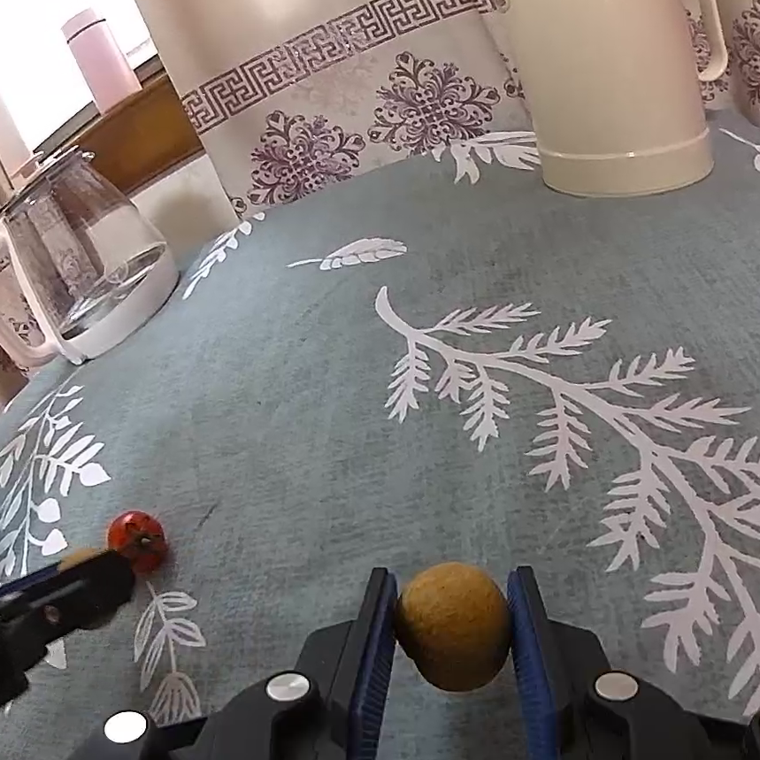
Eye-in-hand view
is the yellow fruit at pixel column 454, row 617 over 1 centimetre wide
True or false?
True

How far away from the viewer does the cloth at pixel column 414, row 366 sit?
23 centimetres

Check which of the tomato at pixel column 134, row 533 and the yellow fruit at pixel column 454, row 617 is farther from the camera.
The tomato

